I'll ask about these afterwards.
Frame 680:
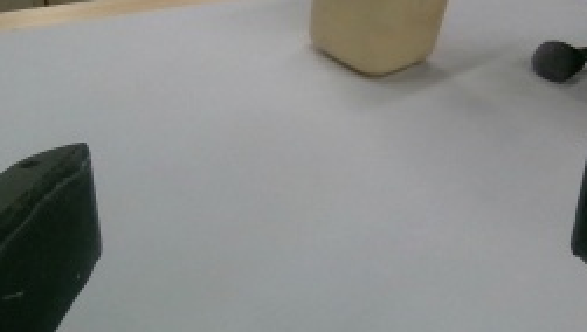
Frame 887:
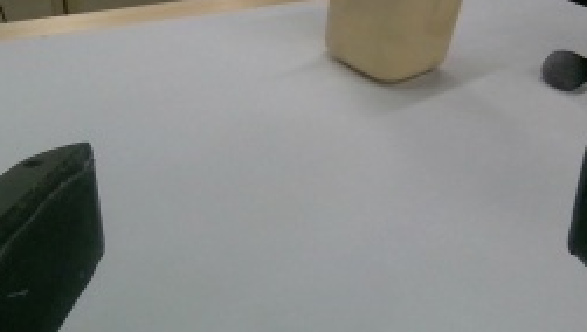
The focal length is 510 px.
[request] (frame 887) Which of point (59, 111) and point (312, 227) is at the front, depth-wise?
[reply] That's point (312, 227).
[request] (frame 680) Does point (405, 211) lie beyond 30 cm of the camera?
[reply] no
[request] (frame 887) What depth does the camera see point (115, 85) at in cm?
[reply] It's roughly 34.6 cm from the lens.
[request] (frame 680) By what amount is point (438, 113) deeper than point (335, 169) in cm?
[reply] About 6.2 cm.
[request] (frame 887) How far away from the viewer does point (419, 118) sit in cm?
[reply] Its depth is about 35.1 cm.
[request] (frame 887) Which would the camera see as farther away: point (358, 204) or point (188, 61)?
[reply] Probably point (188, 61).
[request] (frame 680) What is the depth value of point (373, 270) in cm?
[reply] Depth: 22.6 cm.
